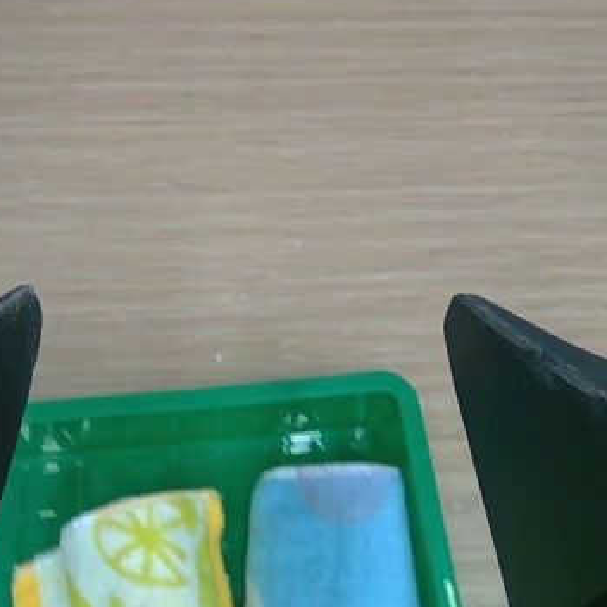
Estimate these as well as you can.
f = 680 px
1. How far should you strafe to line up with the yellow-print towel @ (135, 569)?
Close to 5.6 centimetres left.
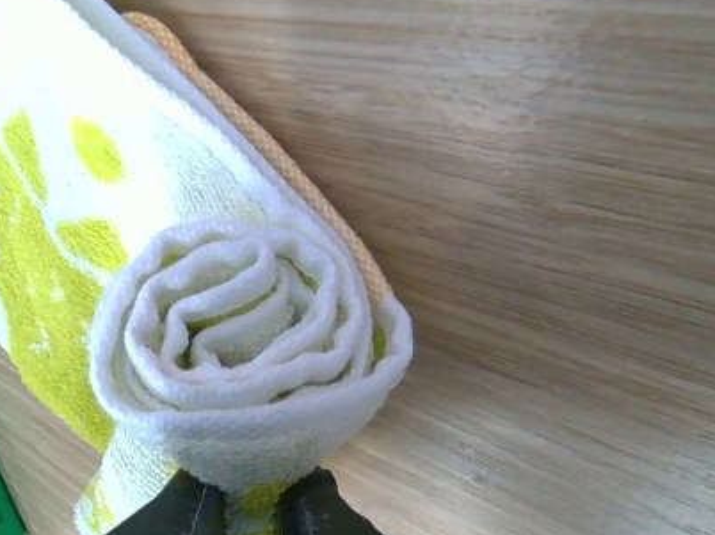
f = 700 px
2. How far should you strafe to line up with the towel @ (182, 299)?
Close to 1.1 centimetres left.
